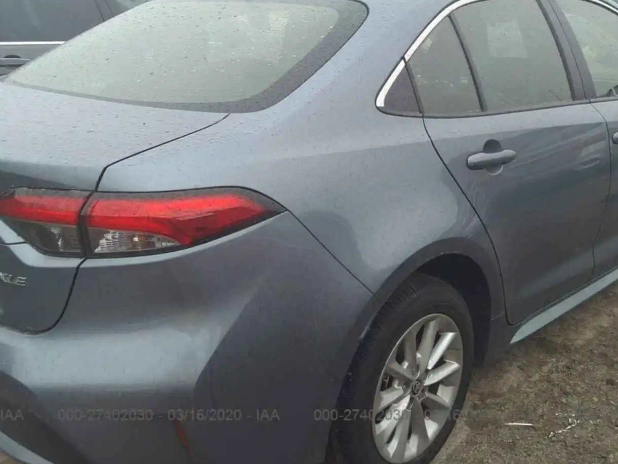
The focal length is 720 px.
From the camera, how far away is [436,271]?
2296 millimetres

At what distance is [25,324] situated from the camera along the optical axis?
1.74 metres

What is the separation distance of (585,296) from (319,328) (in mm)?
1745

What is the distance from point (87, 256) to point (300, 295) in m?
0.52

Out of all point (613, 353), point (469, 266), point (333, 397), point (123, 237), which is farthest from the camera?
point (613, 353)

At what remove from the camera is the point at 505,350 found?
2715 millimetres

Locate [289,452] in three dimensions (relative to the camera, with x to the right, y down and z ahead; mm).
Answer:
(-53, 590, 1927)

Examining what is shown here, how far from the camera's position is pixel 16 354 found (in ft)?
5.65

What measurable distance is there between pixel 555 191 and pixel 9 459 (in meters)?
2.15

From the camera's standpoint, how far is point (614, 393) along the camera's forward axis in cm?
289

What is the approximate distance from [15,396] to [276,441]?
658mm

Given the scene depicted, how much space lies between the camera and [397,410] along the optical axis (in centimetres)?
220

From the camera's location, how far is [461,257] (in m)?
2.30

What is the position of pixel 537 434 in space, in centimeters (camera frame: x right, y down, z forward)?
(83, 74, 263)

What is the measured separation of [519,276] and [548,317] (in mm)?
408

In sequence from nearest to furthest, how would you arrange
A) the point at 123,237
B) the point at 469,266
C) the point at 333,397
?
the point at 123,237 < the point at 333,397 < the point at 469,266

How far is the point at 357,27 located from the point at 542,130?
837mm

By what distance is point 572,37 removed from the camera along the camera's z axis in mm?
2974

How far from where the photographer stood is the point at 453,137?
2.25m

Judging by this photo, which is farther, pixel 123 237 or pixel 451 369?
pixel 451 369

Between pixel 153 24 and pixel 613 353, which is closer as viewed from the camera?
pixel 153 24

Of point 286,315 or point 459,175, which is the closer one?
point 286,315

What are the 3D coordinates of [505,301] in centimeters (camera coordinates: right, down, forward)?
(70, 25, 256)
